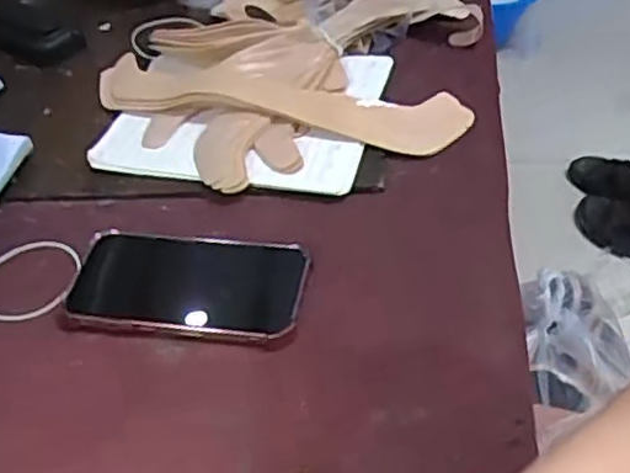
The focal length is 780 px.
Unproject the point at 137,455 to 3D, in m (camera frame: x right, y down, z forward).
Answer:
(-0.095, 0.117, 0.417)

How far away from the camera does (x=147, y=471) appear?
41.4 cm

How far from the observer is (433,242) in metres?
0.51

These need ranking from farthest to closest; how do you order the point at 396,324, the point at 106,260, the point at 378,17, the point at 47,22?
the point at 47,22 → the point at 378,17 → the point at 106,260 → the point at 396,324

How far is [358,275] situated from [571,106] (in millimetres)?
1648

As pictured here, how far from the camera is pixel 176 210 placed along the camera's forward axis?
55.1cm

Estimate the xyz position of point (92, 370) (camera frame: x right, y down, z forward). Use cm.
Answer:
(-13.1, 7.9, 46.0)

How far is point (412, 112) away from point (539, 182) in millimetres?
1175

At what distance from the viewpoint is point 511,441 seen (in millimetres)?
405

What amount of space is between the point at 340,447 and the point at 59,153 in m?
0.33

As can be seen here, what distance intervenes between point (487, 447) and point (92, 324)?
24.6cm

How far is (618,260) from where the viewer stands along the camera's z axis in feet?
4.41

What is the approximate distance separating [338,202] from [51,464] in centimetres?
24.6

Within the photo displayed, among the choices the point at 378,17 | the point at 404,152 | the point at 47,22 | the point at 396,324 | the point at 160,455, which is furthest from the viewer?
the point at 47,22

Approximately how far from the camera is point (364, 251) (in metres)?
0.50

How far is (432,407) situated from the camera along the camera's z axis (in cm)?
42.4

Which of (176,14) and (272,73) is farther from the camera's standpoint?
(176,14)

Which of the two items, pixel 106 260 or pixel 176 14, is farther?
pixel 176 14

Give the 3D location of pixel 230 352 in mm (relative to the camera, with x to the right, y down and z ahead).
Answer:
(-50, 69, 459)

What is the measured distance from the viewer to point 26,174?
0.59m

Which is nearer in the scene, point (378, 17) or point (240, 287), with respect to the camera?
point (240, 287)

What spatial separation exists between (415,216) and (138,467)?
0.24m

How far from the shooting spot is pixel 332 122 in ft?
1.89
